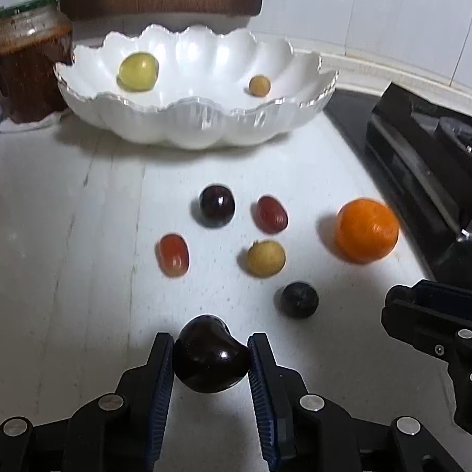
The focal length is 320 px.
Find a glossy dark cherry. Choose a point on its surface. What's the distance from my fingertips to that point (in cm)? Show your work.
Where the fingertips would meet: at (209, 343), depth ≈ 13.1 cm
Glossy dark cherry: at (210, 359), depth ≈ 10.7 cm
Ahead = object depth - fingertip depth = 10.7 - 13.1 = -2.4 cm
Right of the fingertips ≈ 0.0 cm
Down from the fingertips ≈ 0.0 cm
Total distance = √(ahead² + right² + down²) = √((-2.4)² + 0.0² + 0.0²) = 2.4 cm
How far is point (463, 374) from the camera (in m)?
0.078
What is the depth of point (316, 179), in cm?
26.2
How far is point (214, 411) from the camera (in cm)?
14.6
